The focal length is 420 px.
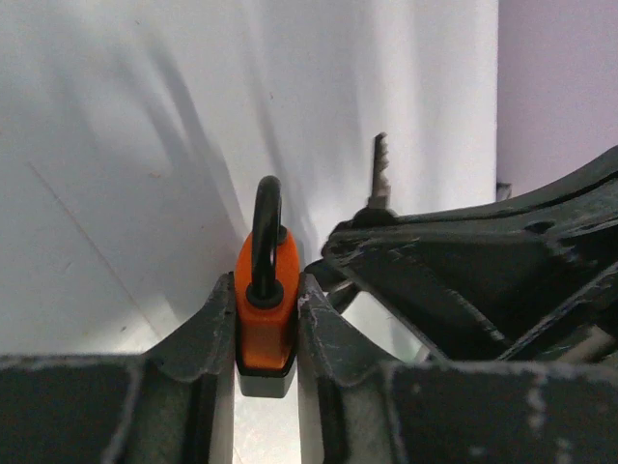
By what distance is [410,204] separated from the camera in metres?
0.30

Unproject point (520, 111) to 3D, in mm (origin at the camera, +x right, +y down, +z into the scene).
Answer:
(242, -138, 496)

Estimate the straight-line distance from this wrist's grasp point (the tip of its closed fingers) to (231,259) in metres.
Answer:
0.02

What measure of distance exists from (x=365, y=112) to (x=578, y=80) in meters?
0.34

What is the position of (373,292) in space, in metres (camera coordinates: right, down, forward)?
(0.026, 0.025, 0.177)

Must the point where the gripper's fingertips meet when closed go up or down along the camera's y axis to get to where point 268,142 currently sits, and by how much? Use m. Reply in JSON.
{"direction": "up", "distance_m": 0.055}

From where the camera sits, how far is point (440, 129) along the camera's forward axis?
333 mm

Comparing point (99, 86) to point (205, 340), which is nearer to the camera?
point (205, 340)

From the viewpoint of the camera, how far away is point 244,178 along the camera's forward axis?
0.16 metres

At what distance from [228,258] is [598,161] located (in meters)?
0.15

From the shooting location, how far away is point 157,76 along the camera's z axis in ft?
0.39

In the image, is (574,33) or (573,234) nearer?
(573,234)

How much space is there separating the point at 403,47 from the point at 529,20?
27.0cm

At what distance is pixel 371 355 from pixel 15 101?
0.314 feet

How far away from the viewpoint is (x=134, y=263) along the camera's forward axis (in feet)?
0.40

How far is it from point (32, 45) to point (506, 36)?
1.599ft

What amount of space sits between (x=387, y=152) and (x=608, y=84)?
0.33 meters

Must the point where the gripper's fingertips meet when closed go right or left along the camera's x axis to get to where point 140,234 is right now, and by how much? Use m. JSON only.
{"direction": "left", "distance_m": 0.038}

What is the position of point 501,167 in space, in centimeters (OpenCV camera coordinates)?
(24.5, -8.2, 55.1)

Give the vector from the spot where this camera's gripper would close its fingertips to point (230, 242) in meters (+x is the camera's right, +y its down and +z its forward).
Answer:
(-0.016, -0.015, 0.007)

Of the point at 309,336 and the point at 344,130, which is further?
the point at 344,130

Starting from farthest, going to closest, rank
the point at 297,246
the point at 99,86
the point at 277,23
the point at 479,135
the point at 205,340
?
the point at 479,135
the point at 297,246
the point at 277,23
the point at 99,86
the point at 205,340

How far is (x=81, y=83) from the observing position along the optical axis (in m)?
0.10

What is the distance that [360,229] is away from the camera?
6.93 inches

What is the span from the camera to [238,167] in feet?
0.51

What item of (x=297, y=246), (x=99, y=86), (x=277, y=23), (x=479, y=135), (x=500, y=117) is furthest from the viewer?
(x=500, y=117)

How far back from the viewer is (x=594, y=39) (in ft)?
1.39
